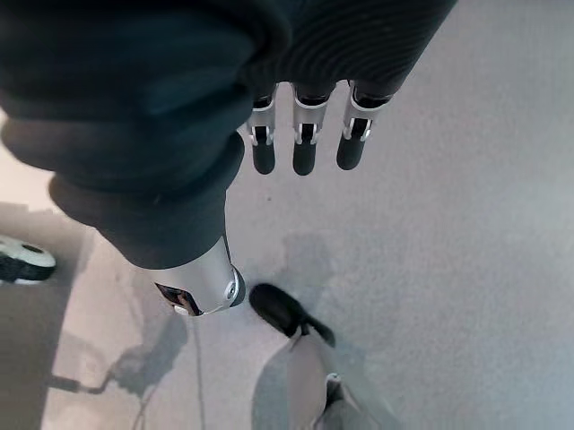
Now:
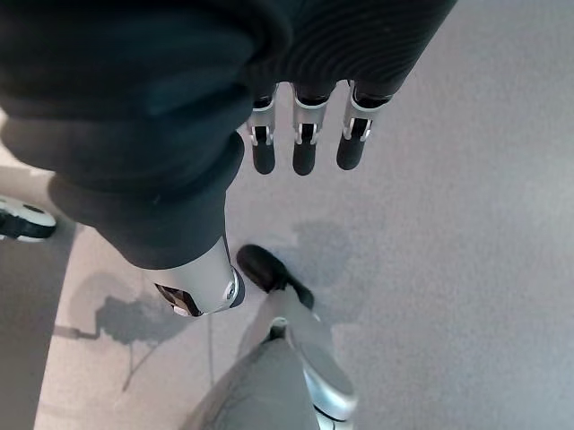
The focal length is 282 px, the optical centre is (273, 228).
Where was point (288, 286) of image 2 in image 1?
[309, 327]
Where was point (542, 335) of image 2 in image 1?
[565, 366]
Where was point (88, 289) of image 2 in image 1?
[89, 334]
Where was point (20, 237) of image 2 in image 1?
[17, 281]
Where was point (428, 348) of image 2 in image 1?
[455, 387]
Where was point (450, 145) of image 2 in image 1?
[460, 177]
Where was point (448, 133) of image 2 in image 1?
[457, 164]
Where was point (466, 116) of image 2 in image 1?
[473, 148]
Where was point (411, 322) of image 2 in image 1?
[435, 358]
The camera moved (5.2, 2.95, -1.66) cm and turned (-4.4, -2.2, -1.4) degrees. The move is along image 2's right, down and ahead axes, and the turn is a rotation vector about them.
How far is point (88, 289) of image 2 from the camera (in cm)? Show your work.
Same point in image 1: (89, 334)
Lens distortion: small
With the camera's turn undone = (89, 334) rotated by (4.4, 2.2, 1.4) degrees = (106, 304)
Disparity in x = 106 − 88 = 18 px
Pixels from centre = 106 − 273 = -167 px
Depth = (focal length × move right − pixels from centre × move ahead) ÷ disparity = (282 × 5.2 − (-167) × (-1.66)) ÷ 18 = (1466.4 − 277.22) ÷ 18 = 1189.18 ÷ 18 = 66.1 cm
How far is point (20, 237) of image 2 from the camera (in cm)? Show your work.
Same point in image 1: (17, 281)
Lens distortion: small
With the camera's turn undone = (17, 281) rotated by (4.4, 2.2, 1.4) degrees = (38, 252)
Disparity in x = 38 − 20 = 18 px
Pixels from centre = 38 − 273 = -235 px
Depth = (focal length × move right − pixels from centre × move ahead) ÷ disparity = (282 × 5.2 − (-235) × (-1.66)) ÷ 18 = (1466.4 − 390.1) ÷ 18 = 1076.3 ÷ 18 = 59.8 cm
